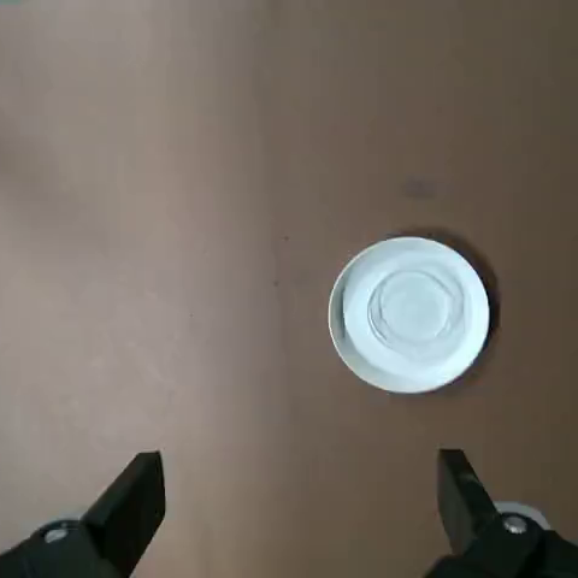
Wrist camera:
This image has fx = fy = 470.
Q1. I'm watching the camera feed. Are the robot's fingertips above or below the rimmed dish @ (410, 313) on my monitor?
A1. Below.

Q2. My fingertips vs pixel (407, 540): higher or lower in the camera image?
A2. Higher.

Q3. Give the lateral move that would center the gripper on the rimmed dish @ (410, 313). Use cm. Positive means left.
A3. -10.2

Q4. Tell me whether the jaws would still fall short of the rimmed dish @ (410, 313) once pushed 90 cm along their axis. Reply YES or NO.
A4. NO.

